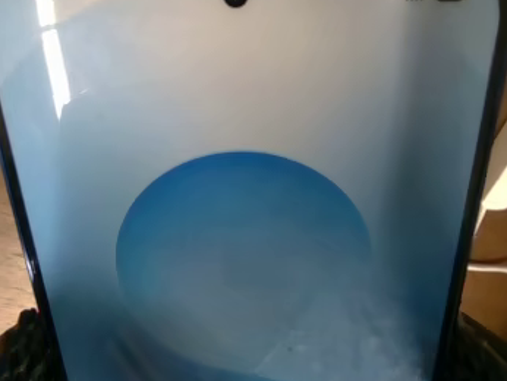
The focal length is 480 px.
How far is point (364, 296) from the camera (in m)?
0.08
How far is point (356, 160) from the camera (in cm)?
7.2
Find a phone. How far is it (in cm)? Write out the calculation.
Pixel: (243, 97)
Opposite edges: (11, 195), (480, 191)
Apparent span = sqrt((480 - 11)^2 + (195 - 191)^2) = 469 px
Actual span: about 7.3 cm
Depth = focal length * actual span / apparent span = 480 * 7.3 / 469 = 7.5 cm
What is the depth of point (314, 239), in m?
0.08
